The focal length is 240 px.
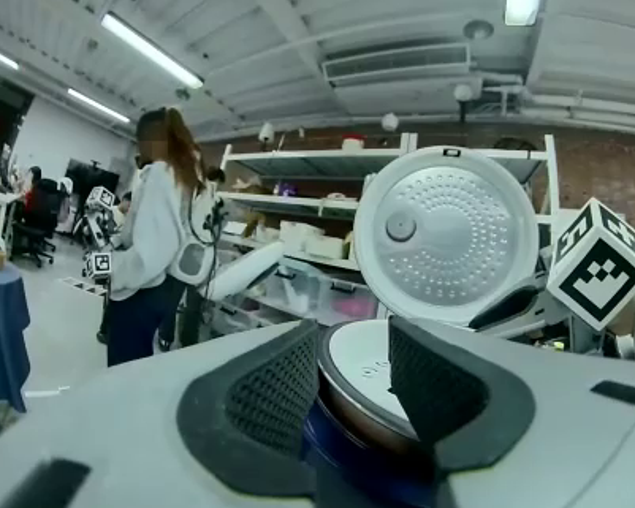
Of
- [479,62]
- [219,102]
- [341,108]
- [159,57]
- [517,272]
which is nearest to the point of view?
[517,272]

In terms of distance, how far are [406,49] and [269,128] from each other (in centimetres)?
152.6

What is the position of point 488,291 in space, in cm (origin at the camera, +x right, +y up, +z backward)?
(22.6, -6.1, -28.0)

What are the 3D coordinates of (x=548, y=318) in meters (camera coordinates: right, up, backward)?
(0.204, -0.071, -0.162)

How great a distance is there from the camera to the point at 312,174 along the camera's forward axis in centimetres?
243.3

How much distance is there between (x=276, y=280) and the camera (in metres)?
1.84

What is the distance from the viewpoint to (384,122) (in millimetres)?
1608

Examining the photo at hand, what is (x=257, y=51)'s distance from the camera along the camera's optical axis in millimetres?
1877

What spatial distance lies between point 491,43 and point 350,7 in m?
1.19

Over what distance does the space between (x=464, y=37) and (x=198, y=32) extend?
8.224 ft

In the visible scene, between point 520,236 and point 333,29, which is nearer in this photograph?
point 520,236

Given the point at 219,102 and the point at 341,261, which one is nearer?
the point at 341,261

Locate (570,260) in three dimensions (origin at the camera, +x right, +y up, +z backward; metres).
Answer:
(0.191, -0.016, -0.127)

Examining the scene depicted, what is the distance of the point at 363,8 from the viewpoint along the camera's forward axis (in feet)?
3.89

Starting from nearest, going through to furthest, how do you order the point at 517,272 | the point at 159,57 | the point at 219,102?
the point at 517,272, the point at 159,57, the point at 219,102

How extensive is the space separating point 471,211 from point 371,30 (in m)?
2.07

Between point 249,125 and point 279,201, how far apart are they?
2063 millimetres

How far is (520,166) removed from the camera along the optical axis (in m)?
1.23

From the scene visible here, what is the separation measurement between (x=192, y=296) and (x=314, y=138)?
2.09 m

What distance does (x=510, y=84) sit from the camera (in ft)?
4.15

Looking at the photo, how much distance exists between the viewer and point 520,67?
1.22 m

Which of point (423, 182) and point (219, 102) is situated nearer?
point (423, 182)

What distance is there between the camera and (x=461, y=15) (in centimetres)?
85.1
